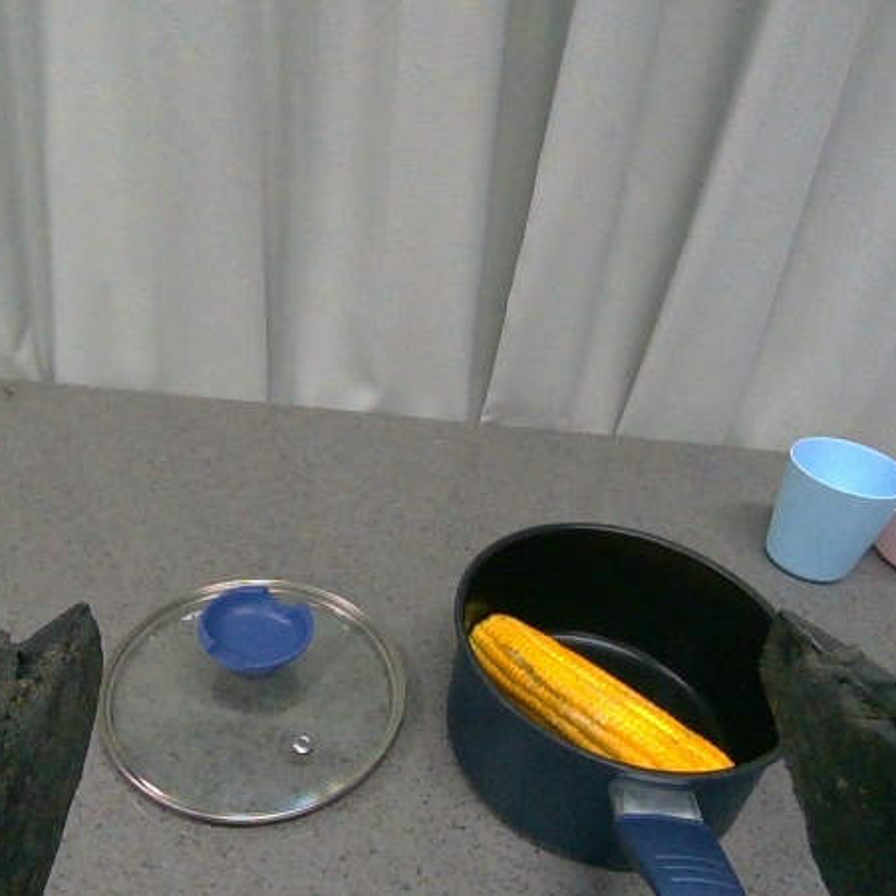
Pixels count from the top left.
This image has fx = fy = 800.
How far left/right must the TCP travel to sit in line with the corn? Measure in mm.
right: 88 millimeters
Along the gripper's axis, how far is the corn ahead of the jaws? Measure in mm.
195 millimeters
